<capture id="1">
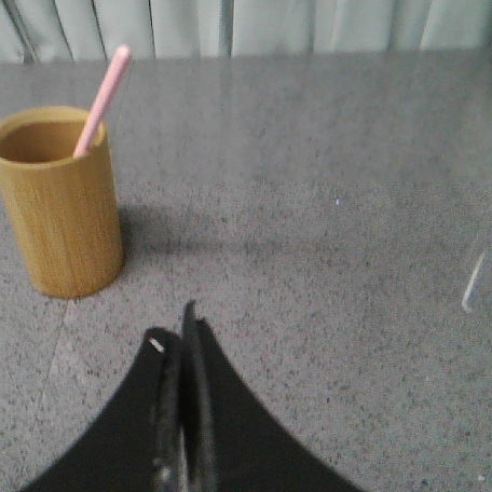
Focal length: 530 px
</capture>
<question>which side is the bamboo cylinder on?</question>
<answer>Left.</answer>
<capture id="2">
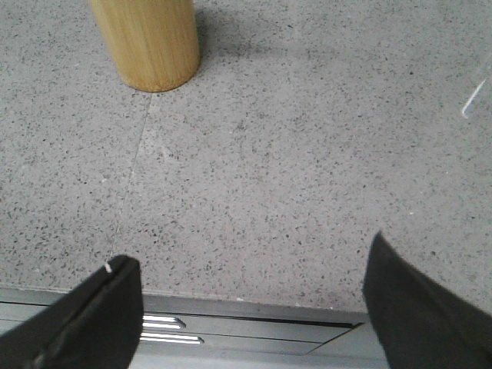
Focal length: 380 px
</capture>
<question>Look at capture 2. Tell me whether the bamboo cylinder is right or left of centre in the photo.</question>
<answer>Left.</answer>
